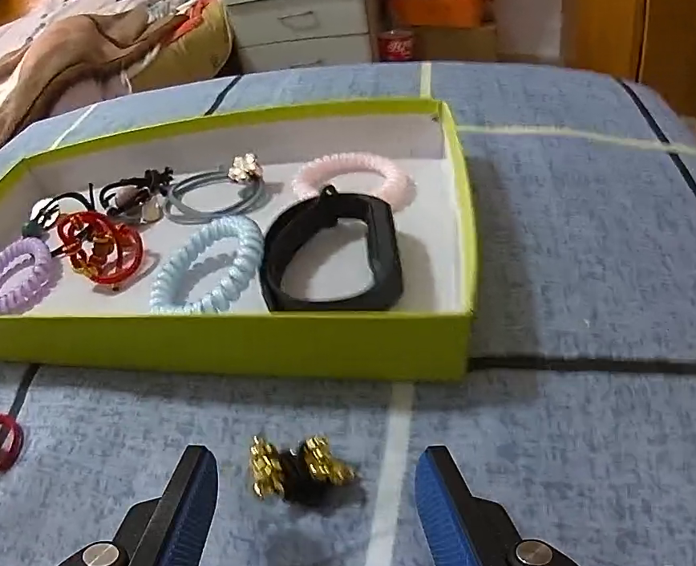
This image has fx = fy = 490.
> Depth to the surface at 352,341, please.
Approximately 144 mm
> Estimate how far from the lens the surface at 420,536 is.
Approximately 120 mm
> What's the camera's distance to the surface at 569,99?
Approximately 299 mm
